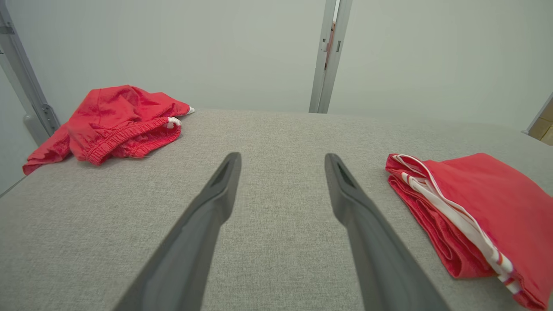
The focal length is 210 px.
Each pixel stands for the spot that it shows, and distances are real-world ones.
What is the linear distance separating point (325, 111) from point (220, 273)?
2.375 feet

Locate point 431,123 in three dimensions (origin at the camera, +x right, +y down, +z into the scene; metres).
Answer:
(0.373, -0.059, 0.496)

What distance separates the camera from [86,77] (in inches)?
27.75

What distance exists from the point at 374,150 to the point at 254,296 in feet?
0.93

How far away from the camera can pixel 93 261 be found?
0.593 ft

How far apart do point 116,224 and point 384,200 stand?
30.1cm

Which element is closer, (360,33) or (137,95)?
(137,95)

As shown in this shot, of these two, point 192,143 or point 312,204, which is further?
point 192,143

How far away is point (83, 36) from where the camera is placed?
63.6 cm

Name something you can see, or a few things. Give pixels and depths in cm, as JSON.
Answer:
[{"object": "folded garment", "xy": [487, 194], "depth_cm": 23.9}]

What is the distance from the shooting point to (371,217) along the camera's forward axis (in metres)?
0.07

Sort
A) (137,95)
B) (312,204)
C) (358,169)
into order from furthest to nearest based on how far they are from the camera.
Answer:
(137,95) > (358,169) > (312,204)

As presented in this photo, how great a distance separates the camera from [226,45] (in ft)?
2.23

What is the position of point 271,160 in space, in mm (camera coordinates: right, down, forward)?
(-7, 18, 307)

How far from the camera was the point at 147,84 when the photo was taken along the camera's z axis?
2.390ft

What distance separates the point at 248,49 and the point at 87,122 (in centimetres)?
52.6

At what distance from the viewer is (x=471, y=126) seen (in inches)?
19.84

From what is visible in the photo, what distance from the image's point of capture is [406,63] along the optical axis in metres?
0.73
